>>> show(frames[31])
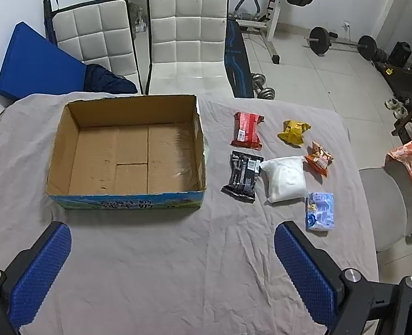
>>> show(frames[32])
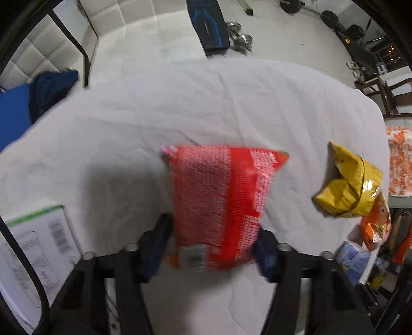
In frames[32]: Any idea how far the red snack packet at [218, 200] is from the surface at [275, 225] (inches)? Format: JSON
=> {"answer_in": 2.7}
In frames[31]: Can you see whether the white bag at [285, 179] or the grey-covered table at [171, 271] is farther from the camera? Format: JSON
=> {"answer": "white bag"}
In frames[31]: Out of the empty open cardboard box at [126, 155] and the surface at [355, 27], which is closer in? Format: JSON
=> {"answer": "empty open cardboard box at [126, 155]"}
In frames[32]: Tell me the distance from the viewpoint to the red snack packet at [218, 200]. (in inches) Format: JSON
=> {"answer_in": 3.0}
